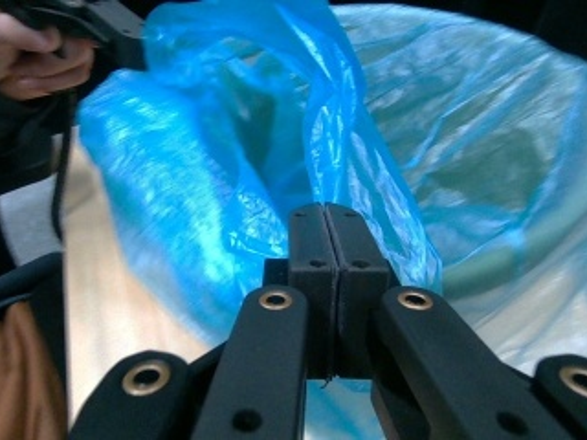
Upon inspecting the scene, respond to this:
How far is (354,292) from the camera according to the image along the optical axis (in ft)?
0.25

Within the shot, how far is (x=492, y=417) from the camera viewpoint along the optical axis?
1.85 inches

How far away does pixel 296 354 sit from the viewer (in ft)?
0.19

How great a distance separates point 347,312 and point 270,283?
0.02 m

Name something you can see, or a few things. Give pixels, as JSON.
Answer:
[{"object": "bag", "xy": [316, 110]}]

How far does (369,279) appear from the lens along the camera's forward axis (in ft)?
0.25

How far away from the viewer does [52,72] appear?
28.5 centimetres

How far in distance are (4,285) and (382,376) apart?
0.45 meters

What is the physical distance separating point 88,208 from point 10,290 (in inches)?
4.53

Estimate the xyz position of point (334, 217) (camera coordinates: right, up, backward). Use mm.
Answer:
(10, 1, -102)

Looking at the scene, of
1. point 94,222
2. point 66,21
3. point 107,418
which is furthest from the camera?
point 94,222

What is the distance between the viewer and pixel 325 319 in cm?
7.9

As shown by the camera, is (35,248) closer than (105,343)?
No

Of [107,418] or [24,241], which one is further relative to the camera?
[24,241]

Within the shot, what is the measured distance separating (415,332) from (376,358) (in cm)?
1.5

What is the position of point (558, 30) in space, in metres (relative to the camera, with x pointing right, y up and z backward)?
(0.923, 0.662, -1.406)

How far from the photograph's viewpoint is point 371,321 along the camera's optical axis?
0.252ft

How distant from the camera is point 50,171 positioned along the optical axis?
41.2cm
